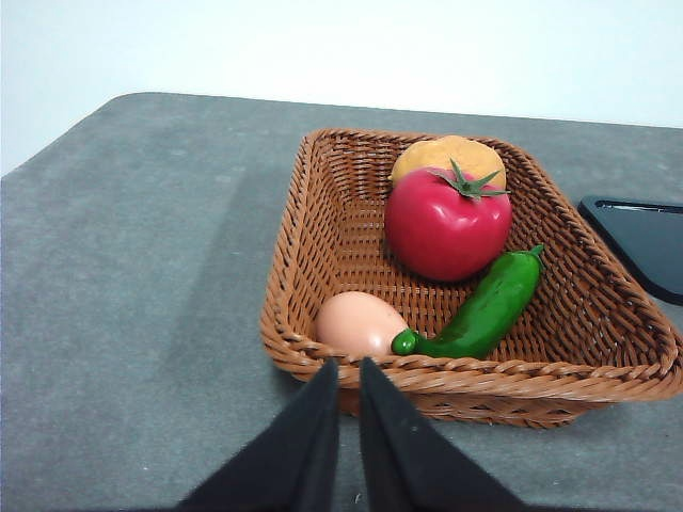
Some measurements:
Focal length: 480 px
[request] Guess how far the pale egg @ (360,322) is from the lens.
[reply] Roughly 9.5 inches.
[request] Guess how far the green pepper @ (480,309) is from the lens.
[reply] Roughly 10.9 inches.
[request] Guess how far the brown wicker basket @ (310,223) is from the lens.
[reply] Roughly 12.3 inches.
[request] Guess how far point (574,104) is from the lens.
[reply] Roughly 28.7 inches.
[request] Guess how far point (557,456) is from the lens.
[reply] Roughly 9.5 inches.
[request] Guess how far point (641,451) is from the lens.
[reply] Roughly 9.8 inches.
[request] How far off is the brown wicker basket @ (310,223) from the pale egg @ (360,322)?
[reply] Roughly 3.7 inches.
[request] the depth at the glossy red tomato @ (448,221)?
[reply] Roughly 11.9 inches from the viewpoint.
